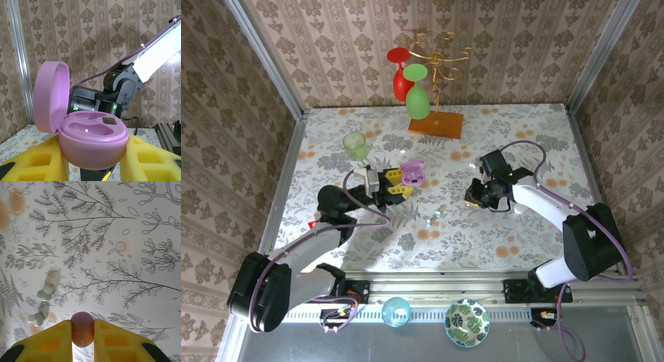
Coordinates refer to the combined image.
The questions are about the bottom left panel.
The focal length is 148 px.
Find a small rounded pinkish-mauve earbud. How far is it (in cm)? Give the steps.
Position in the image: (82, 328)
Edges: (82, 311), (83, 347)
Span in the image = √((83 - 82)² + (347 - 311)²) = 36 px
Real span ≈ 2.1 cm
Distance = focal length · real span / span in the image = 148 · 2.1 / 36 = 8.6 cm
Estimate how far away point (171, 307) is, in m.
0.13
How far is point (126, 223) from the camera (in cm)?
12.6
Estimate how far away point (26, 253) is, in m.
0.20
